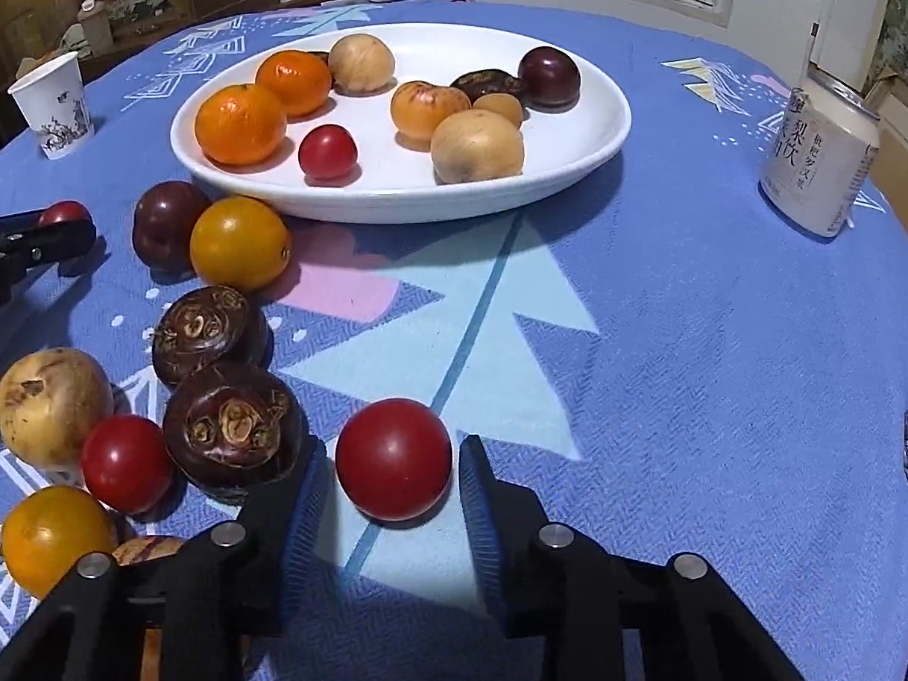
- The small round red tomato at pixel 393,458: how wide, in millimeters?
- Maybe 30 millimeters.
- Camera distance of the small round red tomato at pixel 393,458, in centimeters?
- It's about 10.6 centimeters away.
